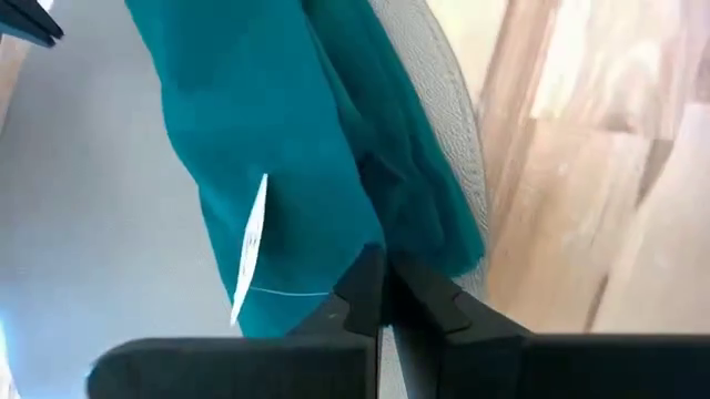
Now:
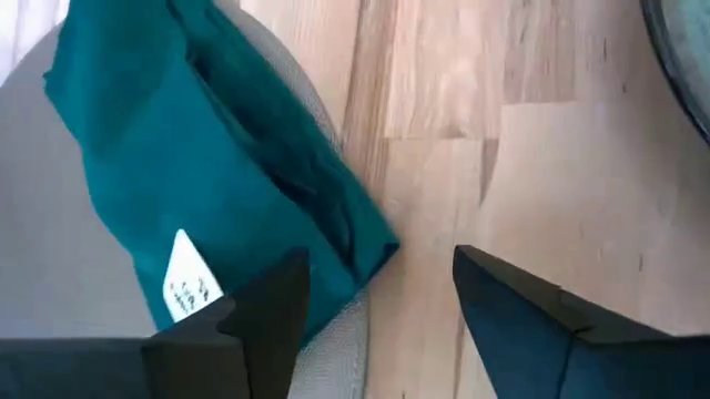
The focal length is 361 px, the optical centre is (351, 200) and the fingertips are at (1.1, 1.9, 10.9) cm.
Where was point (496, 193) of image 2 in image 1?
[657, 199]
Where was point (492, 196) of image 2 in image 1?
[651, 202]
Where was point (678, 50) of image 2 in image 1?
out of view
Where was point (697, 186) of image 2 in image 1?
out of view
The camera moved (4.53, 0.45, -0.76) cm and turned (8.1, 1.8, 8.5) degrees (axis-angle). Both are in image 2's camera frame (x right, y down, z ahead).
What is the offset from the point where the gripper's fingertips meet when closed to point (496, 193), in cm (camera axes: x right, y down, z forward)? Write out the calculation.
In image 1: (657, 199)
Lens distortion: small
With the camera's turn undone = (657, 199) rotated by (-8.1, -1.8, -8.5) degrees = (639, 206)
Disparity in x = 639 − 496 = 143 px
Pixels from centre = 639 − 351 = 288 px
Depth = (focal length × move right − pixels from centre × move ahead) / disparity = (361 × 4.53 − 288 × (-0.76)) / 143 = (1635.33 − (-218.88)) / 143 = 1854.21 / 143 = 13.0 cm
Right of the camera = (x − centre x) × depth / focal length = (496 − 351) × 13.0 / 361 = 5.2 cm
Down from the camera = (y − centre y) × depth / focal length = (193 − 200) × 13.0 / 361 = -0.3 cm
From the fingertips = (right, down, depth) − fingertips = (5.2, -0.3, 13.0) − (1.1, 1.9, 10.9) = (4.1, -2.2, 2.1) cm
Between the fingers? no
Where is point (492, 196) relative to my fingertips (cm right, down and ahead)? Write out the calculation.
In image 1: (651, 202)
Lens distortion: small
With the camera's turn undone = (651, 202) rotated by (-8.1, -1.8, -8.5) degrees = (634, 210)
Disparity in x = 634 − 492 = 142 px
Pixels from centre = 634 − 351 = 283 px
Depth = (focal length × move right − pixels from centre × move ahead) / disparity = (361 × 4.53 − 283 × (-0.76)) / 142 = (1635.33 − (-215.08)) / 142 = 1850.41 / 142 = 13.0 cm
Right of the camera = (x − centre x) × depth / focal length = (492 − 351) × 13.0 / 361 = 5.1 cm
Down from the camera = (y − centre y) × depth / focal length = (196 − 200) × 13.0 / 361 = -0.1 cm
From the fingertips = (right, down, depth) − fingertips = (5.1, -0.1, 13.0) − (1.1, 1.9, 10.9) = (4.0, -2.0, 2.1) cm
Between the fingers? no
